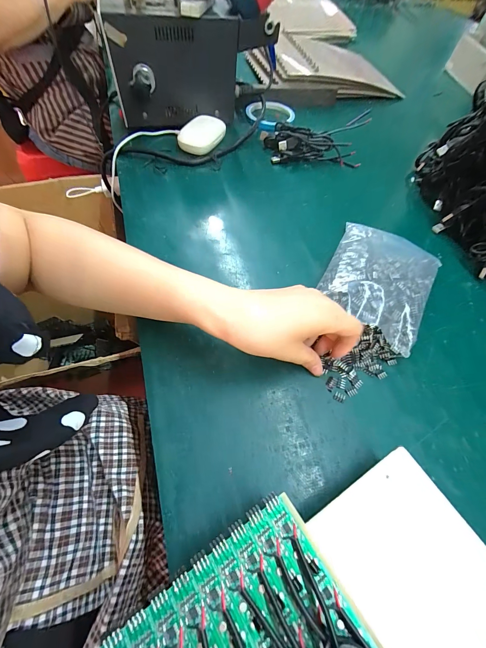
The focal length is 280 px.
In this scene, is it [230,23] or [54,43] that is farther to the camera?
[54,43]

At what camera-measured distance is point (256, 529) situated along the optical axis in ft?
0.58

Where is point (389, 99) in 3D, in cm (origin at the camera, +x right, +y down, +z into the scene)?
(31.9, -49.0, 61.0)

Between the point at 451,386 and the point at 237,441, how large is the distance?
21.9cm

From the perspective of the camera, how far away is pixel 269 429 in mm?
244

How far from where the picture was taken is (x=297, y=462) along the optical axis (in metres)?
0.23

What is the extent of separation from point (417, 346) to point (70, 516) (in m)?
0.38

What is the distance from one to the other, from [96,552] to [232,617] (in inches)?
7.06

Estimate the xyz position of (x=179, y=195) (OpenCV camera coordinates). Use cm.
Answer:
(-9.2, -18.5, 40.3)

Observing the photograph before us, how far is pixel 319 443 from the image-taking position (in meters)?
0.24

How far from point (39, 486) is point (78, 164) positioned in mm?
883

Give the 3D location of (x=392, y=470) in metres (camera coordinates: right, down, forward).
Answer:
(0.108, 0.106, 0.202)

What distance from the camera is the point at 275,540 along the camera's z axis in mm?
175

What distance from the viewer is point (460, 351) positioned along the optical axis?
11.78 inches

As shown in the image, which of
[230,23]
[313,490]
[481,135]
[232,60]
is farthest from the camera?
[232,60]

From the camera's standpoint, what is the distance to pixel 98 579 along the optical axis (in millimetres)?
259

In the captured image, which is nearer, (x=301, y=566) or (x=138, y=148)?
(x=301, y=566)

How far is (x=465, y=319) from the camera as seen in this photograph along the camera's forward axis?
323 mm

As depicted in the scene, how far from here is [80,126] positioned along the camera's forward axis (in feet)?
2.38

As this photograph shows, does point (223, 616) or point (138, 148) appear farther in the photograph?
point (138, 148)

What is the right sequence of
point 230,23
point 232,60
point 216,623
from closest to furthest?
point 216,623 < point 230,23 < point 232,60

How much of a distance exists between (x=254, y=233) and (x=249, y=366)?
0.610 feet

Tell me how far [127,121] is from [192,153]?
0.403ft
